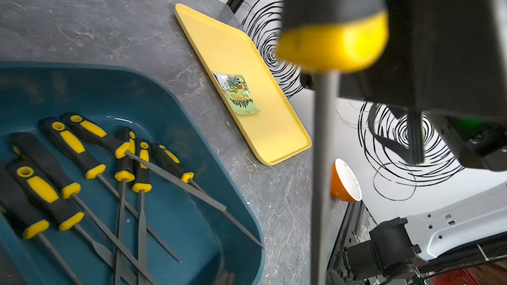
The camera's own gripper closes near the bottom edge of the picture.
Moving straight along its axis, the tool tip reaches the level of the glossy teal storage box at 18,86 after 0.115 m.
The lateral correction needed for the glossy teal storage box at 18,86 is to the left.
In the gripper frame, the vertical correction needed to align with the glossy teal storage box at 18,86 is 0.056 m up.
